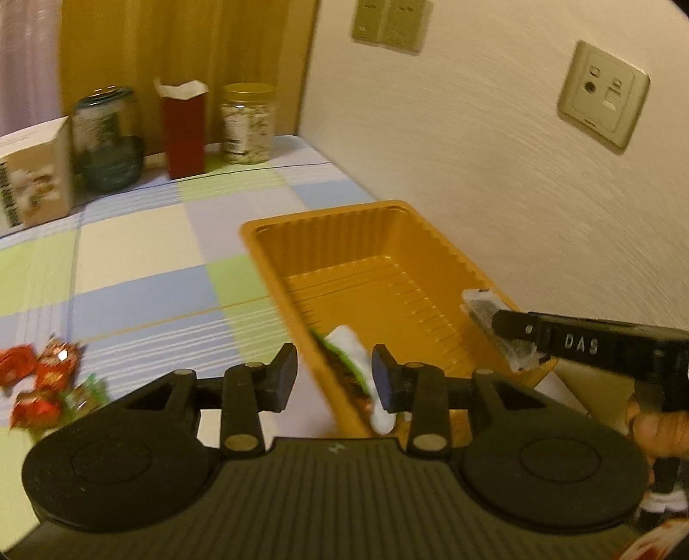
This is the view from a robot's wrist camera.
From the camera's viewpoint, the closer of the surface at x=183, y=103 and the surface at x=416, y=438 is the surface at x=416, y=438.
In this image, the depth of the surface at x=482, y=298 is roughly 24.9 centimetres.
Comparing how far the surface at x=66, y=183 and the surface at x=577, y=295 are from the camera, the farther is the surface at x=66, y=183.
